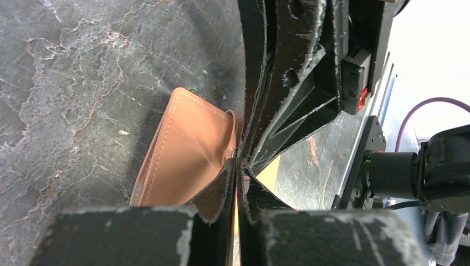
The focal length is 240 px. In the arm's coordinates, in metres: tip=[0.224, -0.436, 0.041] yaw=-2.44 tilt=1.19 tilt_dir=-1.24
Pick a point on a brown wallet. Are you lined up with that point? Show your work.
Brown wallet: pixel (193, 145)
Spot straight below the gripper: (209, 165)
Error right in the image ≈ -0.023 m
Error up in the image ≈ 0.010 m
Image right, in the arm's axes = (cos(yaw), sin(yaw)) = (cos(-2.44), sin(-2.44)) = (-0.764, -0.645)
Image up, in the arm's axes = (-sin(yaw), cos(yaw)) = (0.645, -0.764)
Move = error right * image right + error up * image up = -0.023 * (-0.764, -0.645) + 0.010 * (0.645, -0.764) = (0.024, 0.007) m
New position = tip + move = (0.224, -0.436) + (0.024, 0.007) = (0.248, -0.429) m
Length of the move = sqrt(0.024^2 + 0.007^2) = 0.025 m
Lined up (within 0.02 m)? 0.025 >= 0.02, so no
